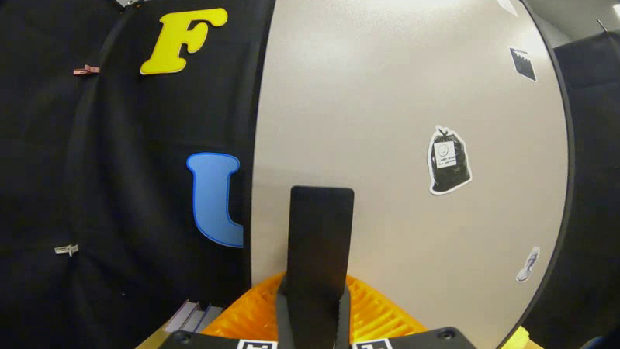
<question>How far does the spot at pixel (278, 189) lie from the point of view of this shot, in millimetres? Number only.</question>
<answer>149</answer>
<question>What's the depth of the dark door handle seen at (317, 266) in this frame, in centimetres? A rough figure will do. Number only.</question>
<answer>11</answer>
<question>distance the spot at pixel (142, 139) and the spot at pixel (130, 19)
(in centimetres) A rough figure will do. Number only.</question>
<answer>61</answer>
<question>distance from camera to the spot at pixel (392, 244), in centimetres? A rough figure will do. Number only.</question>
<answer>15</answer>
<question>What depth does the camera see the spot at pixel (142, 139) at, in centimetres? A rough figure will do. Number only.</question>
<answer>62</answer>
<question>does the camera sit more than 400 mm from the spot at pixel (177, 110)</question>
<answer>yep</answer>
